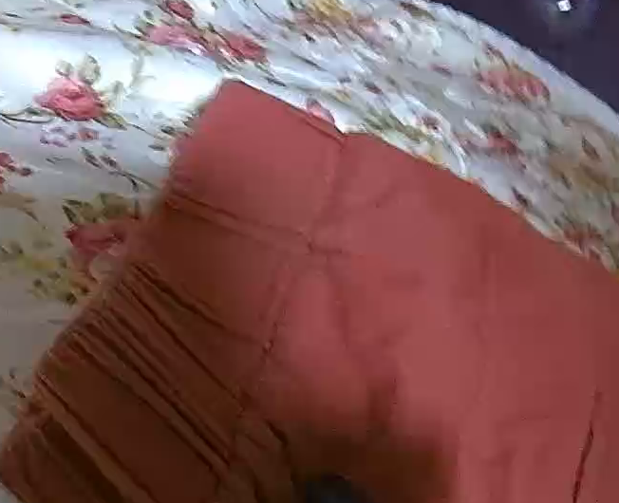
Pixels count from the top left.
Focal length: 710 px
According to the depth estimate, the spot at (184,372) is 15.2 cm from the camera.
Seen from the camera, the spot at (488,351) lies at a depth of 19.7 cm.
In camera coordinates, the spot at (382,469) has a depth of 16.1 cm.
